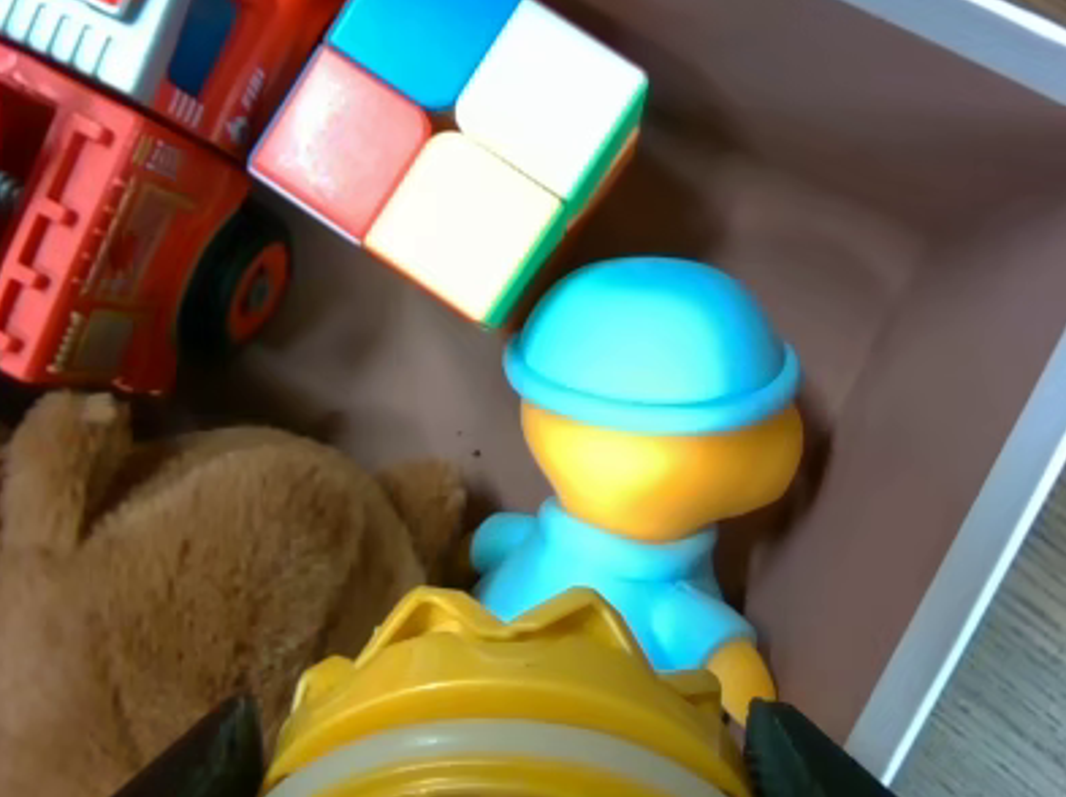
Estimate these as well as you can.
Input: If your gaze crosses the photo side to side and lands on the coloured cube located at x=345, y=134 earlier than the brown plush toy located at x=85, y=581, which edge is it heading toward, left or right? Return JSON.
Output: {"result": "left"}
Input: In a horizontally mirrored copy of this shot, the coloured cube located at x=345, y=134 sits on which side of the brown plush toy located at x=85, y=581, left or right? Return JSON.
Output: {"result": "left"}
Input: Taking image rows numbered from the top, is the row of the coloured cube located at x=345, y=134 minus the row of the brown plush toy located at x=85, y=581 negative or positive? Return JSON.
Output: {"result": "negative"}
